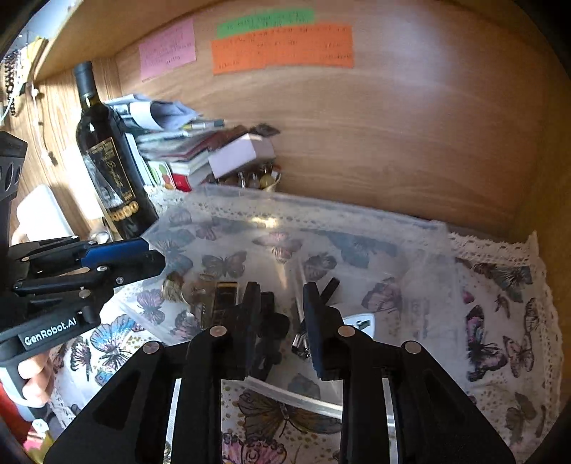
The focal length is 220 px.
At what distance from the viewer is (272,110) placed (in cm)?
28.2

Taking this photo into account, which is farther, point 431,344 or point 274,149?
point 274,149

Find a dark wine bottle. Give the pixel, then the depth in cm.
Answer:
[111,164], 21.1 cm

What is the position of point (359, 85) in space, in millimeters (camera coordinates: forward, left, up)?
(219, -101, 192)

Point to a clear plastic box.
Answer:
[439, 232]

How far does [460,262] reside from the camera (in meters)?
0.205

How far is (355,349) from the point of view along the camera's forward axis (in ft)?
0.212

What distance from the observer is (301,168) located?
0.327 metres

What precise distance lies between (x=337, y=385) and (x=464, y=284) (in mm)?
183

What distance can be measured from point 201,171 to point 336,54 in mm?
244

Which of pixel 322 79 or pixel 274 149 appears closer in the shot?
pixel 322 79

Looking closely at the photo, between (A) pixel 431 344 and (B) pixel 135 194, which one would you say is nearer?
(A) pixel 431 344

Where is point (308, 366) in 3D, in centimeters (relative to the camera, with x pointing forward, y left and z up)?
(15.0, -2.2, -10.1)

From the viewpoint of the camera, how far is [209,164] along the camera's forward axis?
29.1cm

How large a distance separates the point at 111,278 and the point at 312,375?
155mm

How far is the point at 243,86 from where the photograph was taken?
26.9 cm

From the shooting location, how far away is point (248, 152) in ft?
0.864

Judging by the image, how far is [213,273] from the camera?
0.229 meters

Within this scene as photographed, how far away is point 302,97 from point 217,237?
0.725 ft
